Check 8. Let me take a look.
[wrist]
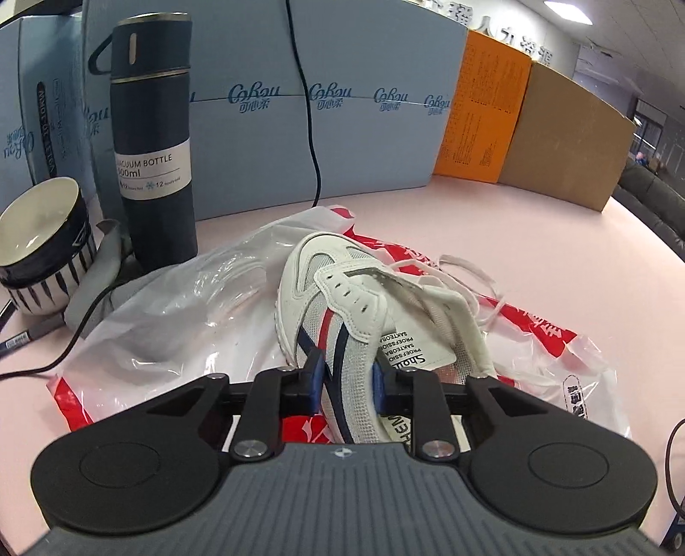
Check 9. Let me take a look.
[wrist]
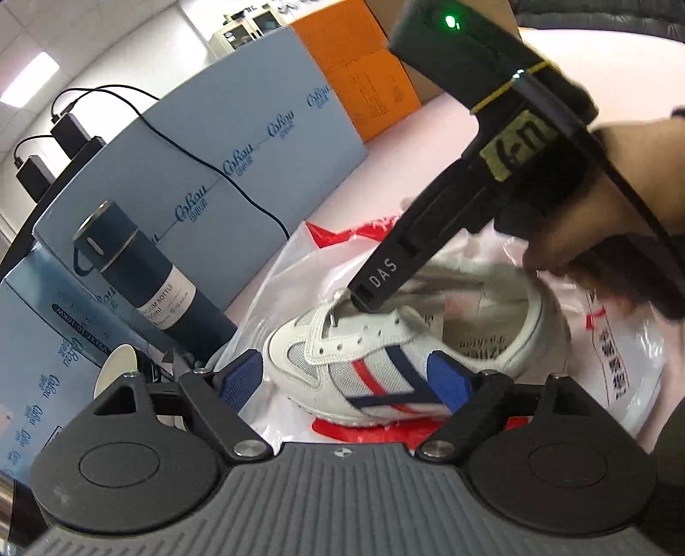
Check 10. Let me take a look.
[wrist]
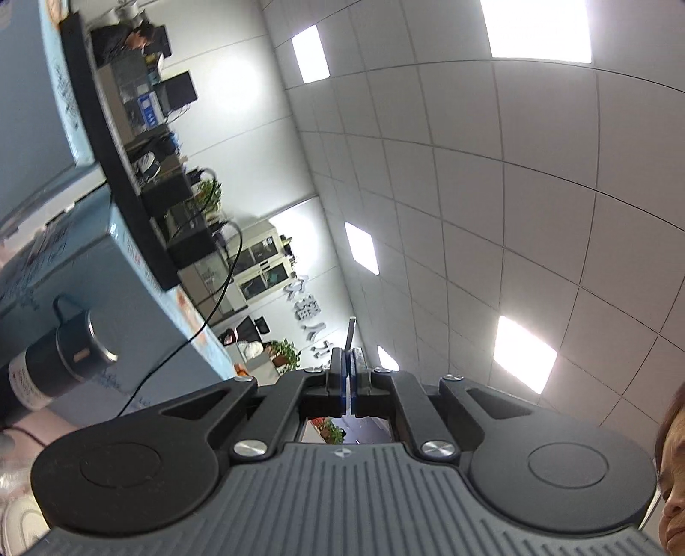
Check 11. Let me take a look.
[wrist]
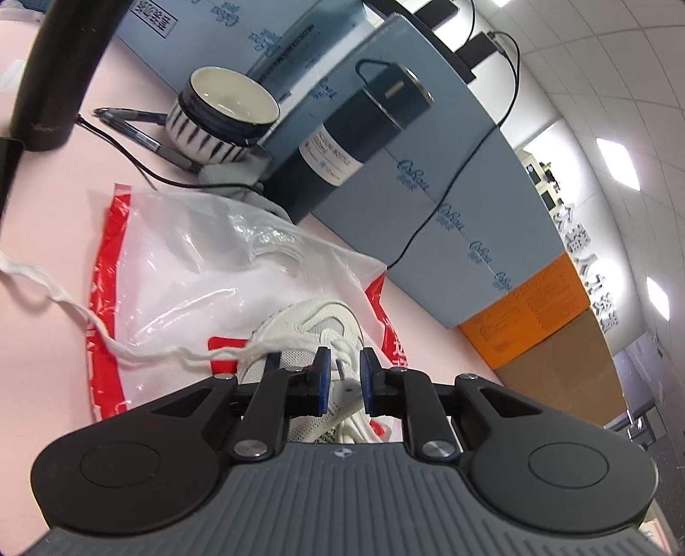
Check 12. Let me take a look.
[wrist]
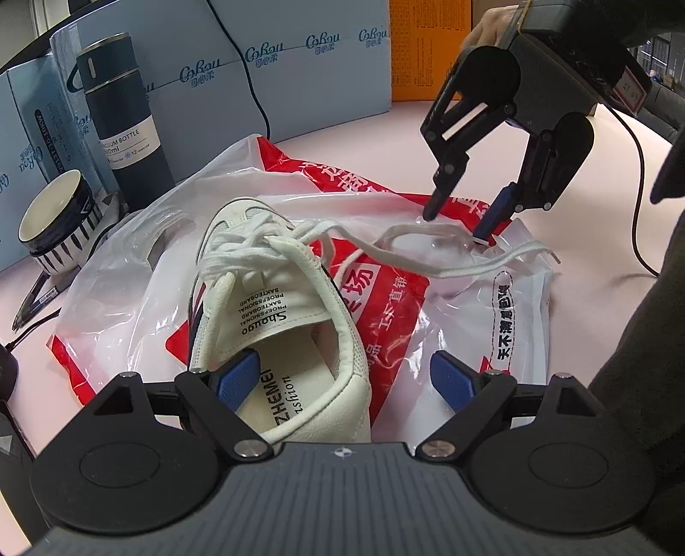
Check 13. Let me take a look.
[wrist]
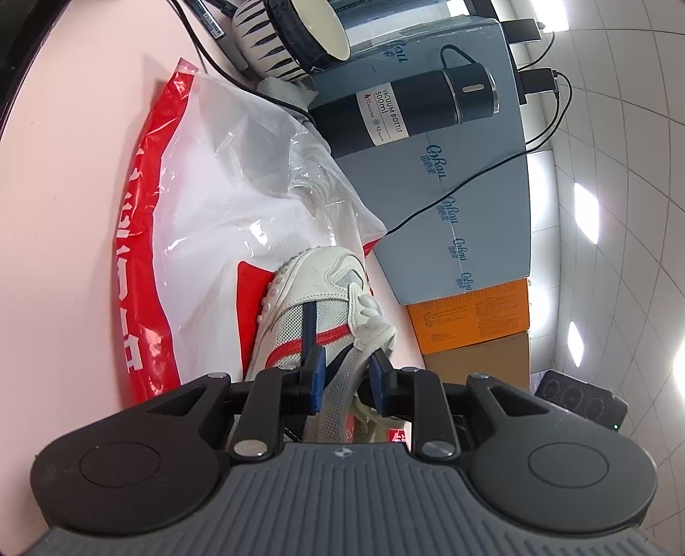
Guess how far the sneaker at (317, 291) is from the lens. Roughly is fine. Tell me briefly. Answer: Looks like 202 millimeters.
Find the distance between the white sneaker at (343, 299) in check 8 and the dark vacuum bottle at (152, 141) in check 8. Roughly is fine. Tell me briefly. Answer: 183 millimeters
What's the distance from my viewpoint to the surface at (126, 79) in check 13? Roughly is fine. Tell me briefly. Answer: The surface at (126, 79) in check 13 sits about 123 millimeters away.
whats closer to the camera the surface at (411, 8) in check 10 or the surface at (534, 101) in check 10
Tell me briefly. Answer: Looks like the surface at (534, 101) in check 10.
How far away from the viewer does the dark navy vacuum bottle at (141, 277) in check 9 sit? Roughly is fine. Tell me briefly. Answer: Roughly 282 millimeters from the viewpoint.
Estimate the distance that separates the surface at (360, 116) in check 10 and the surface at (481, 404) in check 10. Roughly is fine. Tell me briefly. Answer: About 2995 millimeters, straight-line.
